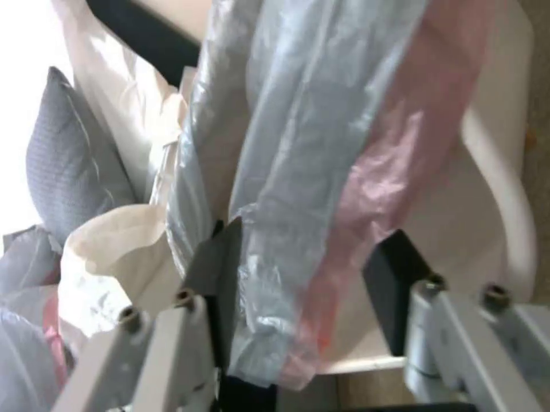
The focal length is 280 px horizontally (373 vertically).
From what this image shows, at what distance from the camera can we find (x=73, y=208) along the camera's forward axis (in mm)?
592

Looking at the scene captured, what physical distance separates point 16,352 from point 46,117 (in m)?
0.368

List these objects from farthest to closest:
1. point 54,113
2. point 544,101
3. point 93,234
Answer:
point 54,113 → point 544,101 → point 93,234

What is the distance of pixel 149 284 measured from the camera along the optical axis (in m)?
0.433

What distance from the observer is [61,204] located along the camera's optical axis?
1.966ft

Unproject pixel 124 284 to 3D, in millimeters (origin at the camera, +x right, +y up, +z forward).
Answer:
(-212, -82, 386)

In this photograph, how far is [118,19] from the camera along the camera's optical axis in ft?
2.191

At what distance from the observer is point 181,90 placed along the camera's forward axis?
2.241 ft

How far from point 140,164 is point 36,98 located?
9.41 inches

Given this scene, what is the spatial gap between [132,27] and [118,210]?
43.5cm

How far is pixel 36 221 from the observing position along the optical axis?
689mm

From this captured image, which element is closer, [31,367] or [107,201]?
[31,367]

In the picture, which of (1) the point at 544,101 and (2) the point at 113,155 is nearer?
(1) the point at 544,101

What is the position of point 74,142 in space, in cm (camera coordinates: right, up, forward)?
(-42.3, 10.3, 57.9)

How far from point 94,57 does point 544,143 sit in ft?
2.926

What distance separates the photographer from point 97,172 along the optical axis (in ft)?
1.942

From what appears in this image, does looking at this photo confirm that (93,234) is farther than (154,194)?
No

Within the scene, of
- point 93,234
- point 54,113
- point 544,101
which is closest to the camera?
point 93,234

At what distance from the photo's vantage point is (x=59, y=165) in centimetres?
58.2

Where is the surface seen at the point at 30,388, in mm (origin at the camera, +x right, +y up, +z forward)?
(-354, -198, 396)

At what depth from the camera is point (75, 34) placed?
2.030 ft

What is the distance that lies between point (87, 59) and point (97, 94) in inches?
2.46

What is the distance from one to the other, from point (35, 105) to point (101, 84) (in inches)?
5.76
